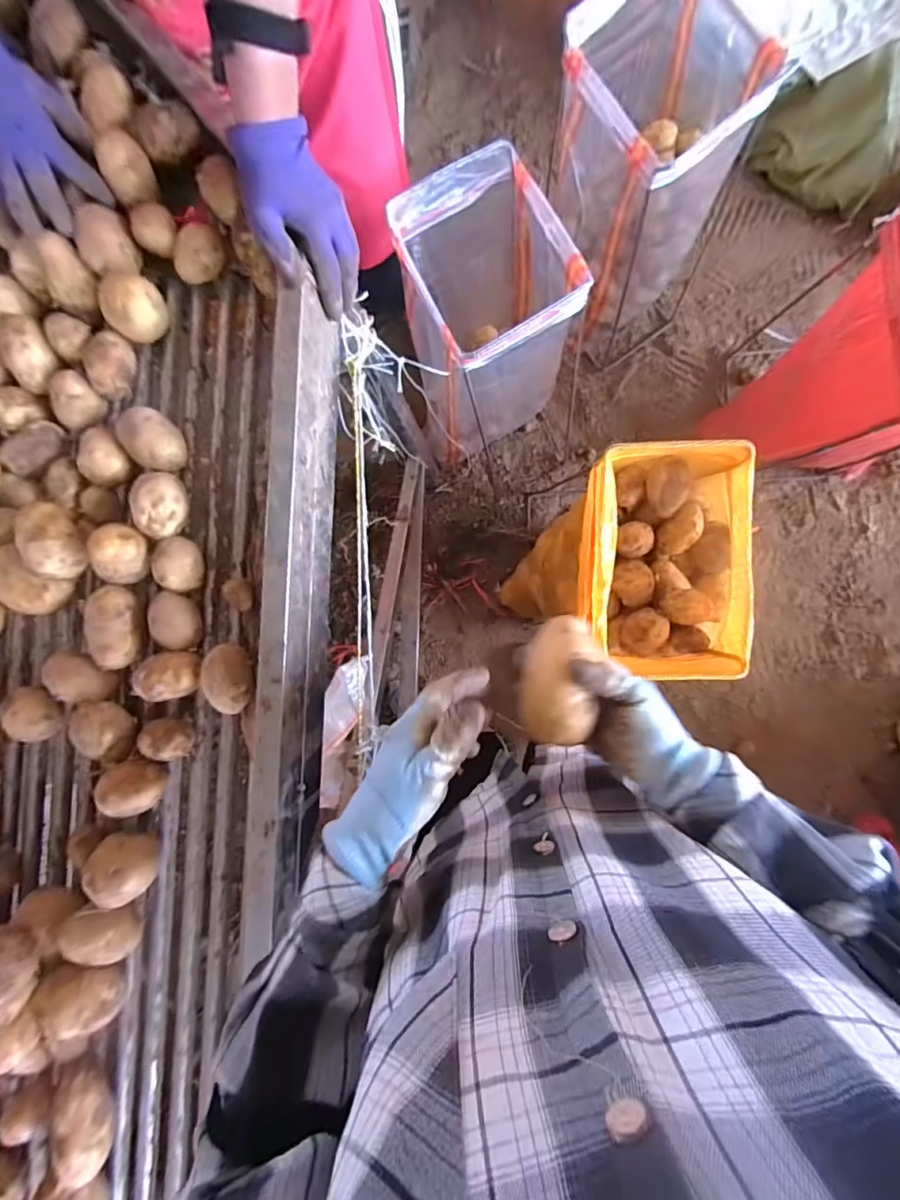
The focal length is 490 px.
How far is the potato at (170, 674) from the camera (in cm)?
49.8
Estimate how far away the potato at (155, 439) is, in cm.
51.2
